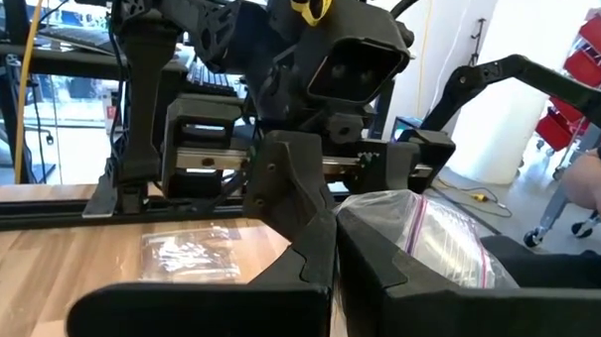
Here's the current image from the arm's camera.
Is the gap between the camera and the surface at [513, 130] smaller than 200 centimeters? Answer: No.
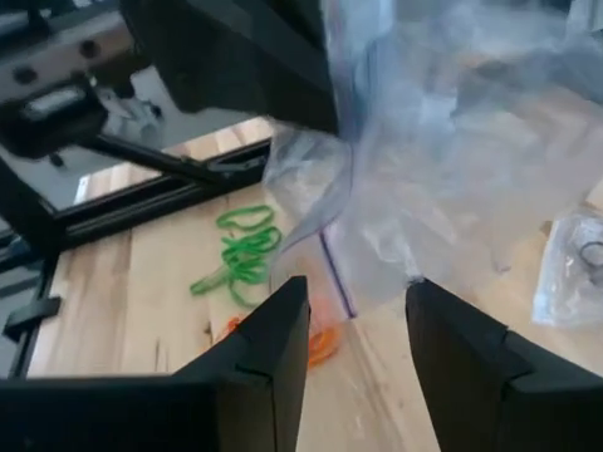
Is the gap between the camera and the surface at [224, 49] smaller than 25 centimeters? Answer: Yes.
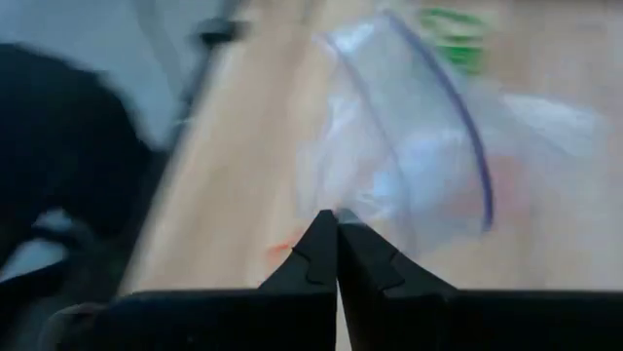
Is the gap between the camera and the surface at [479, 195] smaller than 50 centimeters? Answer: Yes.
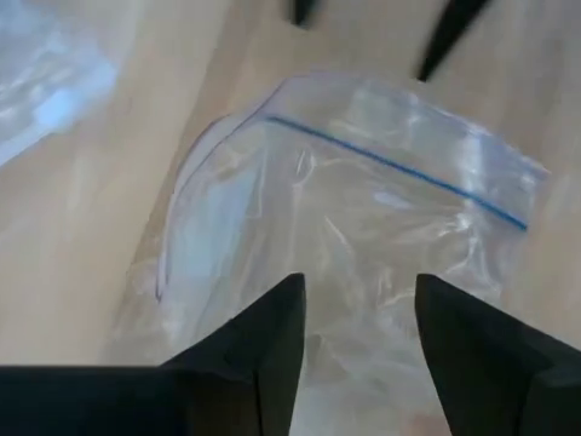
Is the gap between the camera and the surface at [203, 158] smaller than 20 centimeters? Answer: Yes.
